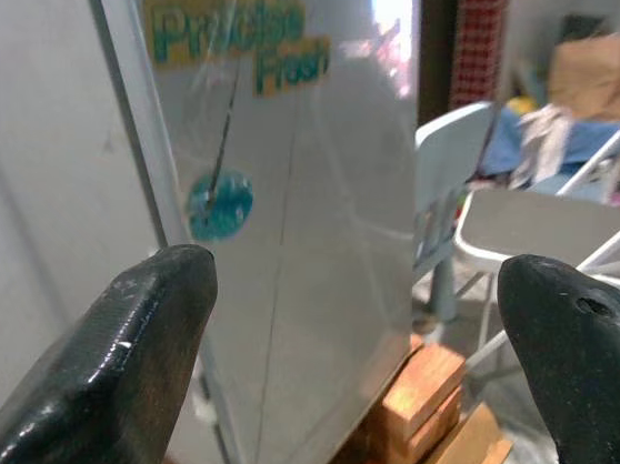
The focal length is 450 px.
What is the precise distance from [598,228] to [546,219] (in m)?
0.100

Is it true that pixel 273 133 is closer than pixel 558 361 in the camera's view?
No

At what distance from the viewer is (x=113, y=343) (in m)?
0.062

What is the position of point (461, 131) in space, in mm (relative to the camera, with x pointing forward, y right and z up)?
(951, 320, 211)

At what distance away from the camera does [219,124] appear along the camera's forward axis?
0.412 meters

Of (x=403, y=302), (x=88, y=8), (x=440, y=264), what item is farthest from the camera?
(x=440, y=264)

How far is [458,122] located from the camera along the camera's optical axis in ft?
3.046

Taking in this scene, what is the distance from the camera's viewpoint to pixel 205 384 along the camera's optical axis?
49.7 cm

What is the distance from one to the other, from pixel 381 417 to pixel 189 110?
0.678 m

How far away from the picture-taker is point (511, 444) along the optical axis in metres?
0.914

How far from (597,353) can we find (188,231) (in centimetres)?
37.9

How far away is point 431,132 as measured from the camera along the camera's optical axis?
2.754ft

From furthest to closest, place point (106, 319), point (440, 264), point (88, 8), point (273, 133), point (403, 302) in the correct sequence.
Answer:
point (440, 264)
point (403, 302)
point (273, 133)
point (88, 8)
point (106, 319)

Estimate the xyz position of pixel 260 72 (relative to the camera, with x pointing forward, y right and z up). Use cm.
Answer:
(43.3, -4.6, 15.0)

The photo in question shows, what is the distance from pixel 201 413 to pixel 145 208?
273 millimetres

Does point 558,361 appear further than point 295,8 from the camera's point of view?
No

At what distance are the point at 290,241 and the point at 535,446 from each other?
76.3 cm

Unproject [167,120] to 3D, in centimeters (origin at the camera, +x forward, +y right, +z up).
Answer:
(37.5, -11.6, 9.0)

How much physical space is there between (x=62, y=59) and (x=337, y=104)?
0.914 ft

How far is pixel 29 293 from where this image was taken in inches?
32.42

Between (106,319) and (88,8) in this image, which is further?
(88,8)

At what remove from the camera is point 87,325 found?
0.219 feet

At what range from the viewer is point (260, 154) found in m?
0.455
